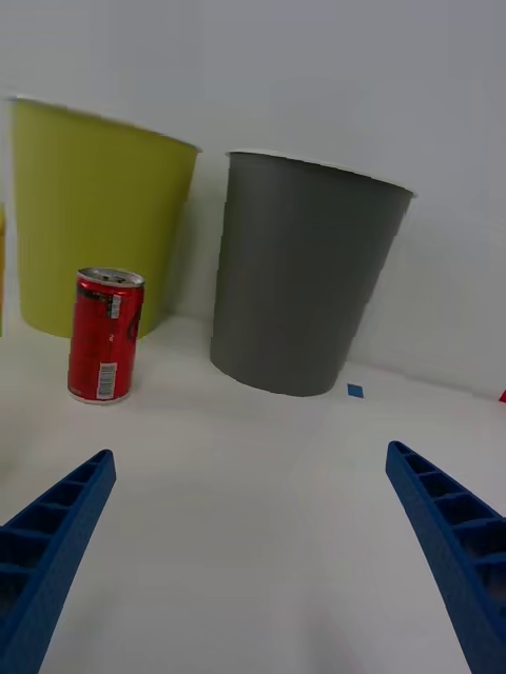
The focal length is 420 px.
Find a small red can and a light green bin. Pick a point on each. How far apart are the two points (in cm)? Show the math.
Small red can: at (103, 334), depth: about 31.9 cm
Light green bin: at (89, 233), depth: about 41.5 cm
Offset across the image: about 11.4 cm
Depth offset = 41.5 - 31.9 = 9.6 cm
Distance = sqrt(offset across the image^2 + depth offset^2) = sqrt(11.4^2 + 9.6^2) = 14.9 cm
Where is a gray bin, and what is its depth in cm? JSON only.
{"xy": [300, 279], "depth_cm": 39.5}
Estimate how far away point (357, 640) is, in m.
0.20
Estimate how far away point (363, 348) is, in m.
0.59
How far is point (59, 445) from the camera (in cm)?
28.2
